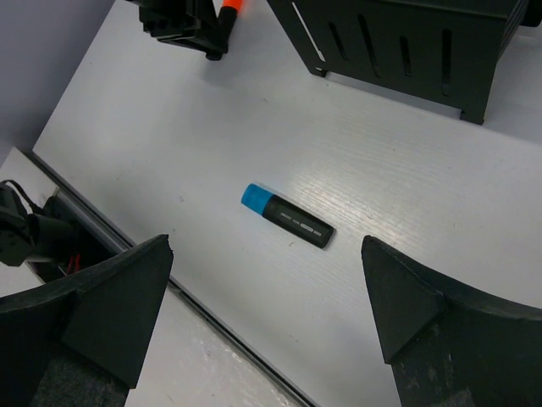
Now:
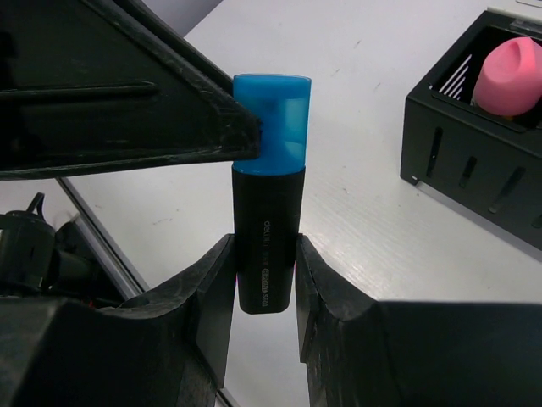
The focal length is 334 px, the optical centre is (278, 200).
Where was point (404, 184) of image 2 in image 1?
[315, 79]
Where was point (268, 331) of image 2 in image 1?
[217, 239]
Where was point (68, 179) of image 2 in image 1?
[45, 162]
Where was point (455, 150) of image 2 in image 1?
[317, 22]
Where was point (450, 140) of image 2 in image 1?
[307, 13]
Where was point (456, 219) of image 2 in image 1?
[362, 97]
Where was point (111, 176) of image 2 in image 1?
[77, 149]
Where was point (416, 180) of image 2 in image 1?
[322, 71]
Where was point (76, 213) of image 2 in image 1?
[56, 187]
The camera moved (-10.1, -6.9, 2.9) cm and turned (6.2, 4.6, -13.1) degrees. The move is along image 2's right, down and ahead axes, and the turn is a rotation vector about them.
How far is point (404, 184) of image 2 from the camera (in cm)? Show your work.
Match in image 1: (315, 79)
Lens distortion: small
Corrected for the turn = (315, 79) rotated by (-6.2, -4.6, 13.1) degrees = (309, 127)
Disparity in x = 309 - 404 = -95 px
Pixels from centre = 309 - 278 = 31 px
Depth = (focal length * move right - pixels from centre * move ahead) / disparity = (334 * (-10.1) - 31 * 2.9) / (-95) = (-3373.4 - 89.9) / (-95) = -3463.3 / (-95) = 36.5 cm
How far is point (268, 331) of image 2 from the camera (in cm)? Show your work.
Match in image 1: (217, 239)
Lens distortion: small
Corrected for the turn = (217, 239) rotated by (-6.2, -4.6, 13.1) degrees = (176, 258)
Disparity in x = 176 - 268 = -92 px
Pixels from centre = 176 - 278 = -102 px
Depth = (focal length * move right - pixels from centre * move ahead) / disparity = (334 * (-10.1) - (-102) * 2.9) / (-92) = (-3373.4 - (-295.8)) / (-92) = -3077.6 / (-92) = 33.5 cm
